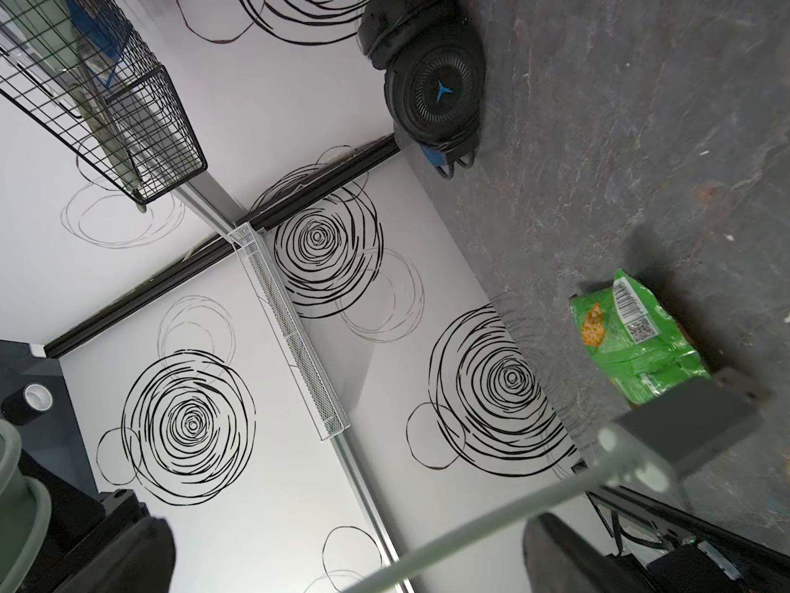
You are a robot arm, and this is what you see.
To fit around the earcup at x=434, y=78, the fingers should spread 9.9 centimetres.
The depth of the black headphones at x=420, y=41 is 35.6 centimetres.
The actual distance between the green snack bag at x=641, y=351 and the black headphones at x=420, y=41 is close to 32.4 centimetres.
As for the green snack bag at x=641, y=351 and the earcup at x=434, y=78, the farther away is the earcup.
